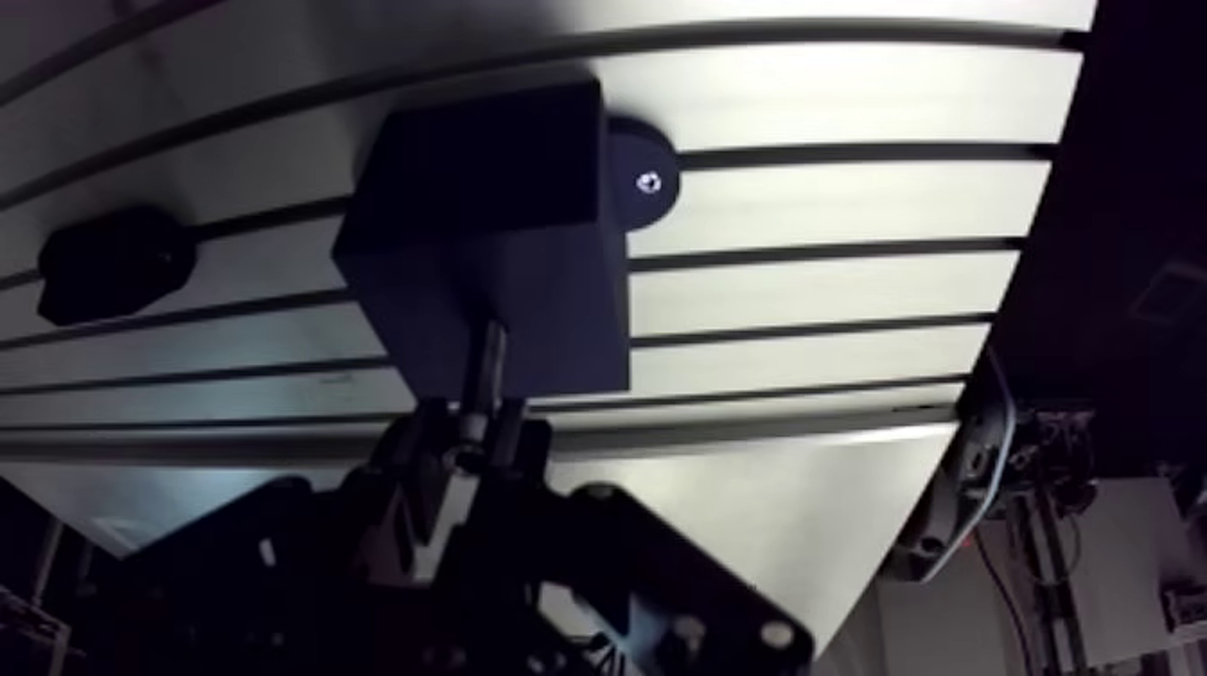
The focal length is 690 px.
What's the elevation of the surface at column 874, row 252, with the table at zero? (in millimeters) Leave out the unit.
0
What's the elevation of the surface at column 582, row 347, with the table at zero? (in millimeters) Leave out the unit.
71
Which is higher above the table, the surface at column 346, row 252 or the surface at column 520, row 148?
surface at column 346, row 252
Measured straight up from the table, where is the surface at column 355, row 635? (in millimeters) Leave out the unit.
177
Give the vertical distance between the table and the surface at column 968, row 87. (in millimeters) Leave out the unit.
0
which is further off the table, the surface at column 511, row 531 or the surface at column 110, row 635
surface at column 110, row 635
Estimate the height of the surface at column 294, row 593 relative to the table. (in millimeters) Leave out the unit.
171
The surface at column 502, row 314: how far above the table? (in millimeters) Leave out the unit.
70
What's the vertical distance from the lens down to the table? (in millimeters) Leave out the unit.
198
